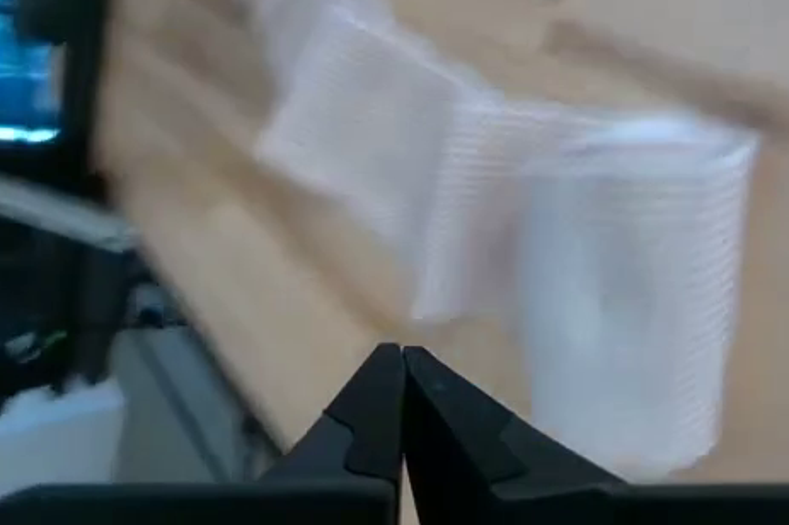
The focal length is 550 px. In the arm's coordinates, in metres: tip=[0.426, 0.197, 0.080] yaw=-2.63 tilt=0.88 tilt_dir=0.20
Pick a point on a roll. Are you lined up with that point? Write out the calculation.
Roll: at (631, 305)
Where the gripper would land if lowered straight down: (608, 310)
Gap right in the picture ≈ 0.006 m
Gap up in the picture ≈ 0.002 m
Picture right, in the arm's axes = (cos(yaw), sin(yaw)) = (cos(-2.63), sin(-2.63)) = (-0.872, -0.490)
Picture up, in the arm's axes = (-sin(yaw), cos(yaw)) = (0.490, -0.872)
Move = gap right × picture right + gap up × picture up = 0.006 × (-0.872, -0.490) + 0.002 × (0.490, -0.872) = (-0.004, -0.005) m
Goal = tip + move = (0.426, 0.197) + (-0.004, -0.005) = (0.422, 0.192) m
Length of the move = √((-0.004)² + (-0.005)²) = 0.006 m
Lined up (within 0.02 m)? 0.006 < 0.02, so yes
